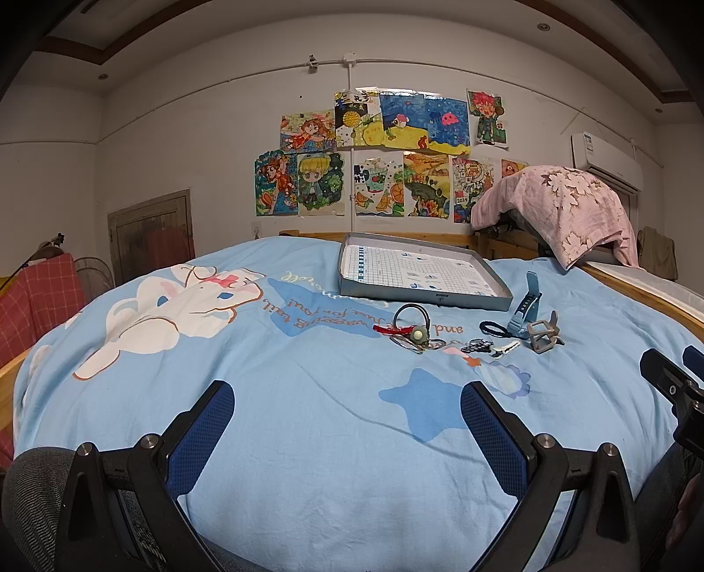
the point at (x=503, y=126) distance to camera - 1150 mm.
Euclidean the point at (x=458, y=413)–the point at (x=501, y=456) - 158 mm.
z offset the point at (x=536, y=206) from the point at (x=501, y=456) - 654 mm.
estimated depth of the point at (x=564, y=237) - 591 mm.
range to the point at (x=458, y=413) - 211 mm.
